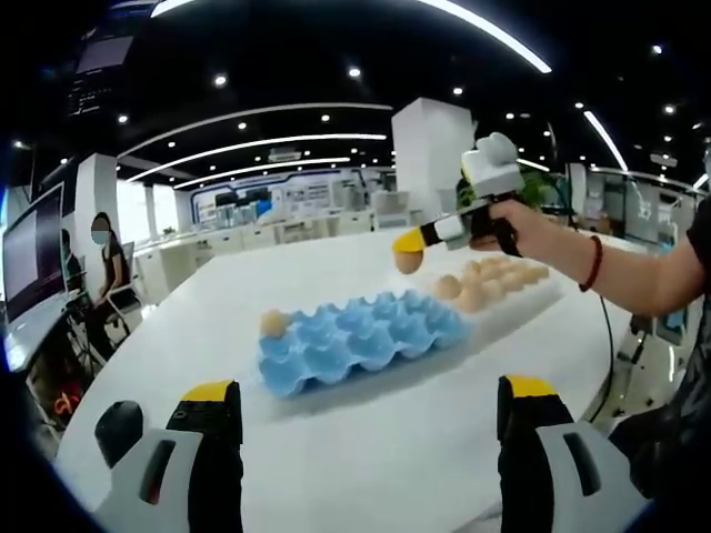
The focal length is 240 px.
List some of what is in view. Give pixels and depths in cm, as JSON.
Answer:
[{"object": "white table", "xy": [367, 444], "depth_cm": 15.0}, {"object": "white tray", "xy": [522, 287], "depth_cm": 32.7}, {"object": "blue tray", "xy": [362, 339], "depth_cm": 24.9}, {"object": "egg", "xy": [408, 261], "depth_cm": 29.4}]

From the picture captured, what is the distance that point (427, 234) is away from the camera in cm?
26.5

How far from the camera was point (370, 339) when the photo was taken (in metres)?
0.250

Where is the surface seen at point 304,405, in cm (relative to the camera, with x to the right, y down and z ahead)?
(-5.7, 12.7, 19.3)

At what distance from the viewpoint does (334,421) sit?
17.5 centimetres

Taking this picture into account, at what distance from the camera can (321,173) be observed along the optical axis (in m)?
5.635

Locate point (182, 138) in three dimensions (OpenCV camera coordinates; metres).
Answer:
(-3.568, -2.617, 3.018)

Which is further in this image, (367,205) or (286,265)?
(367,205)

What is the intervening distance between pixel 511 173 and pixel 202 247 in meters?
3.905

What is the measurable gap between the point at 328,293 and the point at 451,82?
387.0cm

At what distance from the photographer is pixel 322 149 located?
17.701 ft

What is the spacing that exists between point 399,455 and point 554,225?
10.90 inches

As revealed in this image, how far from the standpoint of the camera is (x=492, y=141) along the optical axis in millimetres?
212

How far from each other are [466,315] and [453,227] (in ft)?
0.375

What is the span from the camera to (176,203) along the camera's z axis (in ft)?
15.799

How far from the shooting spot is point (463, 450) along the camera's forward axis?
0.130 meters

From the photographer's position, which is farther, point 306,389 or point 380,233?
point 380,233

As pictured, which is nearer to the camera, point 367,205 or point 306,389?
point 306,389
